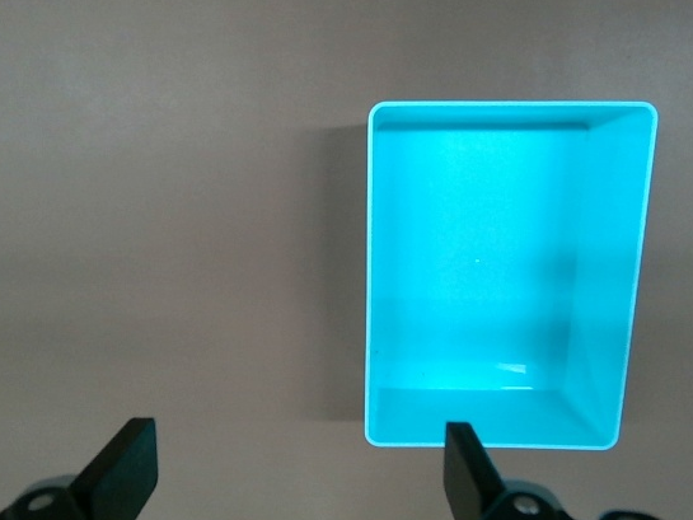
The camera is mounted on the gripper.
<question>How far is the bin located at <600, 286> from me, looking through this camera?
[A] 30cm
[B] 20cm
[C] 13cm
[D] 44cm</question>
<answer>[D] 44cm</answer>
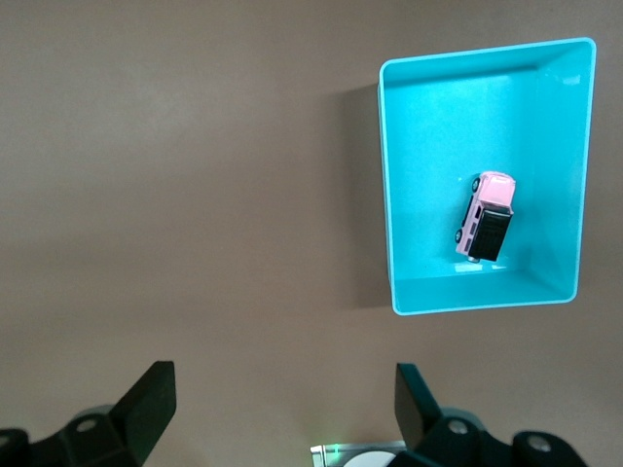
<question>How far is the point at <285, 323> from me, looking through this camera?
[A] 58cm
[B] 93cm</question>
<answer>[A] 58cm</answer>
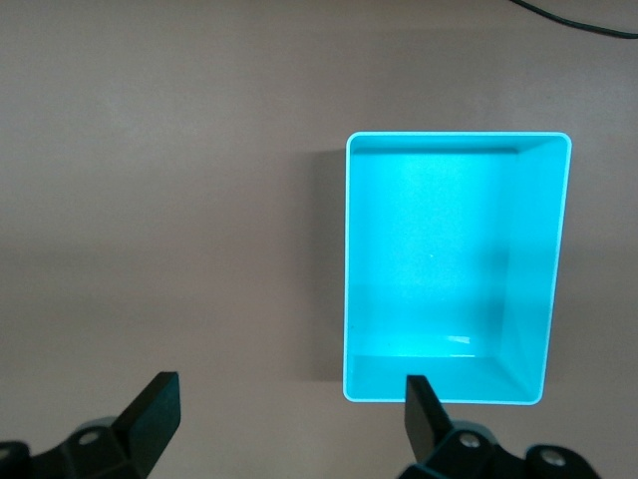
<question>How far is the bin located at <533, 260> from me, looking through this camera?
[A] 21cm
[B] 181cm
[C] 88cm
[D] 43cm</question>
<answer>[D] 43cm</answer>
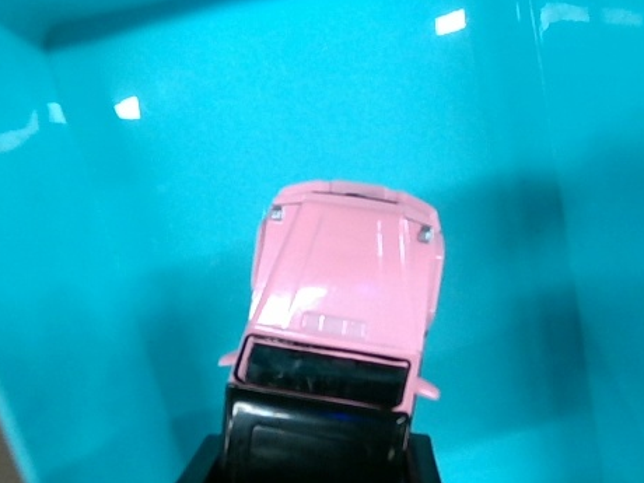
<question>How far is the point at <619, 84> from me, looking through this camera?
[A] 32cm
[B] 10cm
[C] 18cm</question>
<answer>[C] 18cm</answer>
